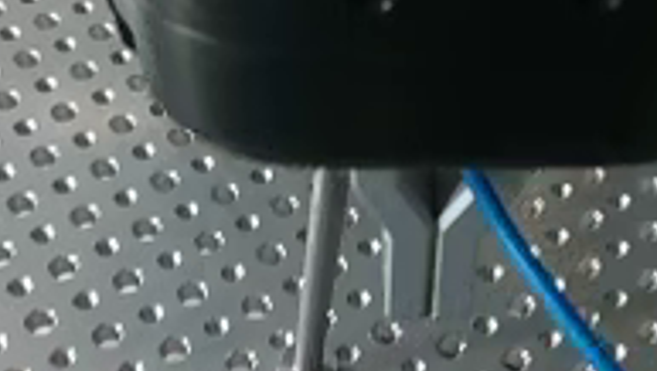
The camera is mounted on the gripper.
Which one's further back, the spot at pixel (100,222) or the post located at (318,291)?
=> The spot at pixel (100,222).
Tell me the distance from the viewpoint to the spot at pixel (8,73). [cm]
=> The spot at pixel (8,73) sits about 36.4 cm away.
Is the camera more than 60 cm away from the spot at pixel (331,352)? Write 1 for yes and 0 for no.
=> 0
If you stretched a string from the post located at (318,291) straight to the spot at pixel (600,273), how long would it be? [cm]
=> Approximately 11.7 cm.
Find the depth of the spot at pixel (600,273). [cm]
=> Around 33.0 cm.
